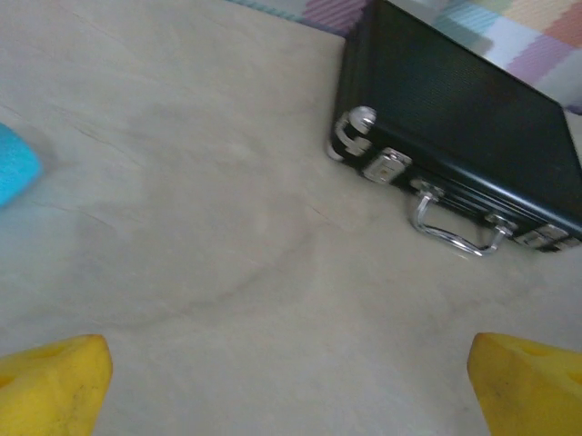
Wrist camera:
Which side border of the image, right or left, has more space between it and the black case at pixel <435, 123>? left
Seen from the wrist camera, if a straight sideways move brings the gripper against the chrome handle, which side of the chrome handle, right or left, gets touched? left
